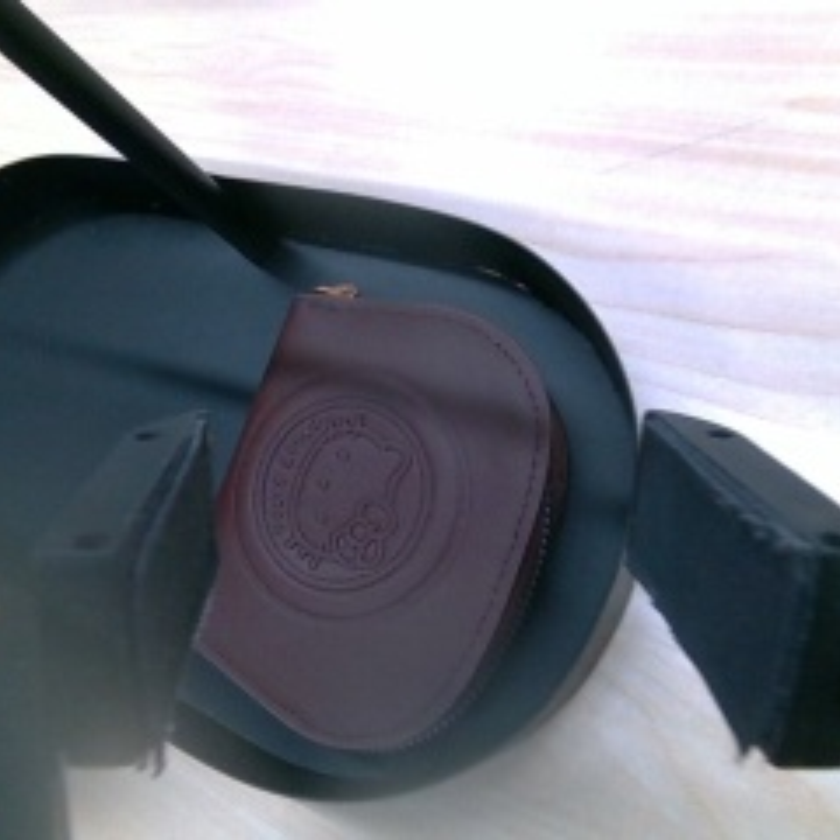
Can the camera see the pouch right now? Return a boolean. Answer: True
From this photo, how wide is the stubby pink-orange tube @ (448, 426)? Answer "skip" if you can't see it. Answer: skip
